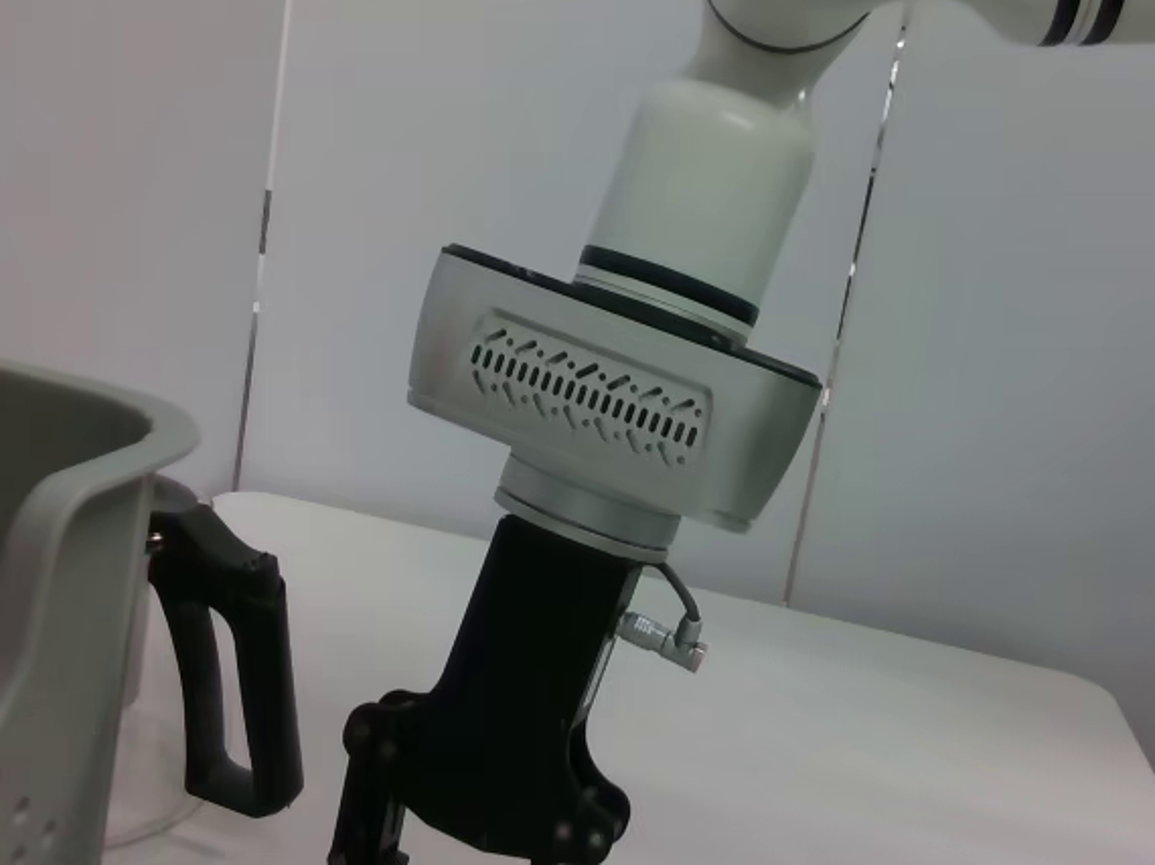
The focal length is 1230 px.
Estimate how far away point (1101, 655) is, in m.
0.790
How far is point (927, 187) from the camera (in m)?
0.767
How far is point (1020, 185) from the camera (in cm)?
75.9
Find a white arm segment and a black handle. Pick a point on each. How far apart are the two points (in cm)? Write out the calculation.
White arm segment: at (720, 124), depth ≈ 34.6 cm
Black handle: at (205, 570), depth ≈ 42.0 cm
Gap across the image ≈ 21.5 cm
Depth gap = 42.0 - 34.6 = 7.4 cm
Total distance = √(gap across the image² + depth gap²) = √(21.5² + 7.4²) = 22.7 cm
